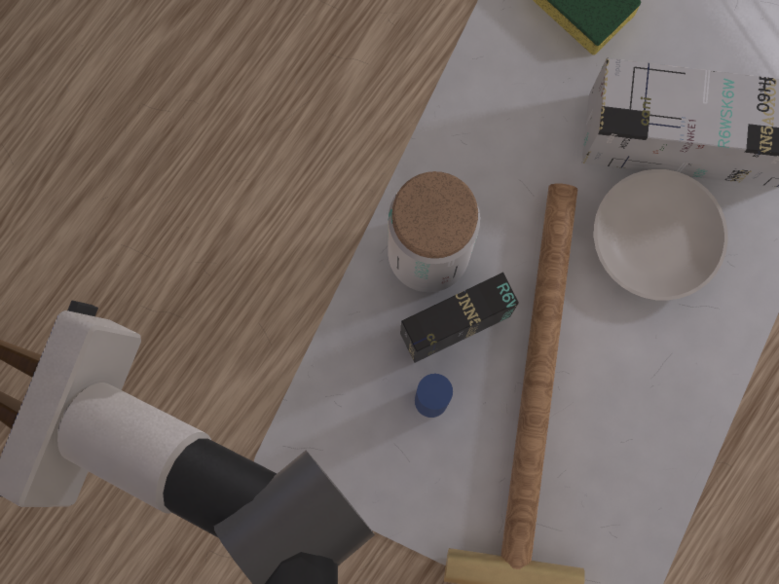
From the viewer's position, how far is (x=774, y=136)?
40.11 inches

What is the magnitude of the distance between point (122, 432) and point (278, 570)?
0.121 meters

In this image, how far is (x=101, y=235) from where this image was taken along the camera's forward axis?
1.099 m

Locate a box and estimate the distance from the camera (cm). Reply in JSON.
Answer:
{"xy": [459, 317], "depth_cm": 101.1}

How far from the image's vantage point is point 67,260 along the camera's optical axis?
1.095m

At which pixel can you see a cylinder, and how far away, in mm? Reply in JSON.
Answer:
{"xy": [433, 395], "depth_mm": 994}

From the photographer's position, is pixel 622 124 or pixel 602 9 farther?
pixel 602 9

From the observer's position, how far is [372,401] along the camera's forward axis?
1073 mm

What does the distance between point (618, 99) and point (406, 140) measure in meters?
0.193

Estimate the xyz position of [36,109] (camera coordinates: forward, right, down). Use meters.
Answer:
(1.119, -0.308, -0.159)

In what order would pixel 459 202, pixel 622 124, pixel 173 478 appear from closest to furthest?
pixel 173 478 → pixel 459 202 → pixel 622 124

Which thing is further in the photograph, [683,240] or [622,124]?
[683,240]

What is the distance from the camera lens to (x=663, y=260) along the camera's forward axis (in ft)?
3.579

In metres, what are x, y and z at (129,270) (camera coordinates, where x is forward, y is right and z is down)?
(1.094, -0.221, -0.019)

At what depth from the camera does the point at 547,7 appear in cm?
112.0

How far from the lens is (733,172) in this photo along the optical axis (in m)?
1.081

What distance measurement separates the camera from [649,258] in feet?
3.579

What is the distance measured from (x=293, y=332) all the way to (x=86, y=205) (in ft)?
0.692

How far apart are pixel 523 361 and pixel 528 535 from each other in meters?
0.146
